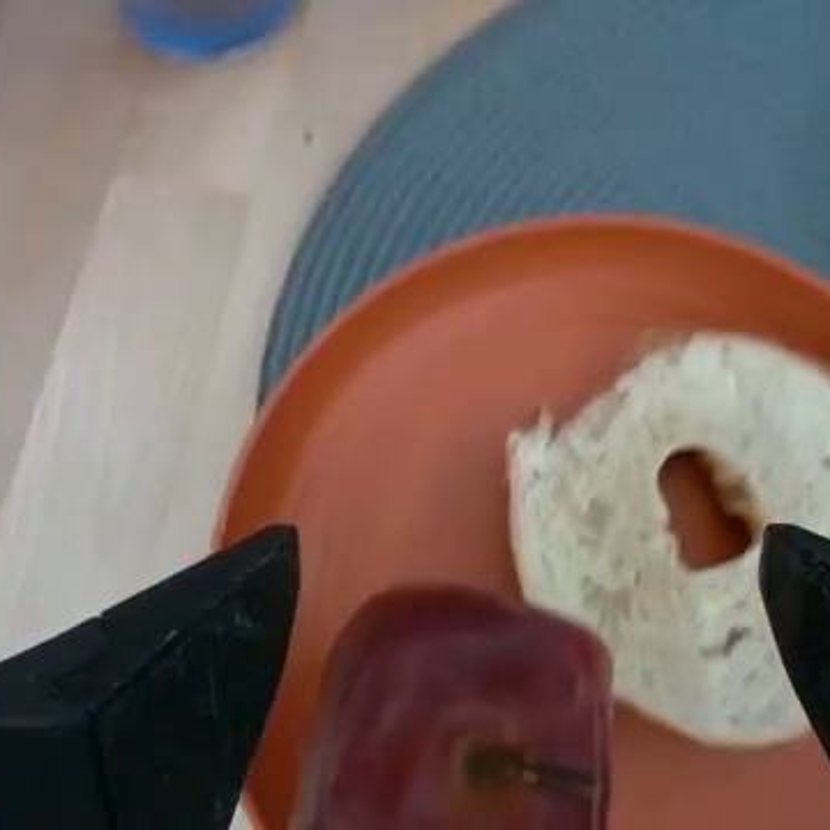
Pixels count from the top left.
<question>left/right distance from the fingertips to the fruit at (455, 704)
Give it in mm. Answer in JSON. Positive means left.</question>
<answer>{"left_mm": 10}</answer>
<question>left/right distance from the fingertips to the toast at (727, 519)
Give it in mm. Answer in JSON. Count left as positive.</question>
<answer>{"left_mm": -62}</answer>
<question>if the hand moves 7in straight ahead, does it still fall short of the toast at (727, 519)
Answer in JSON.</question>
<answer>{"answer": false}</answer>
